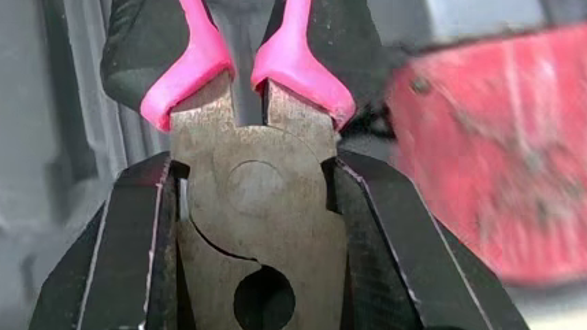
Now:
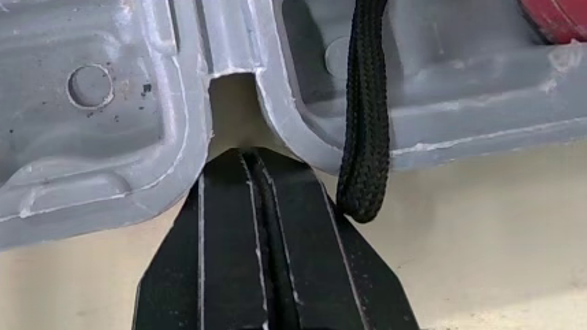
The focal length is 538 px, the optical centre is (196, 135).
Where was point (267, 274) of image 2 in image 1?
on the gripper
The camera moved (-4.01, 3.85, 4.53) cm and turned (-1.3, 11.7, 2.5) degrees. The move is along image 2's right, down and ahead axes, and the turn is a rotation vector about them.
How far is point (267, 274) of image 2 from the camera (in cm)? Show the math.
In image 1: it moves with the camera, so can't triangulate
Depth by eye ~ 6.5 cm
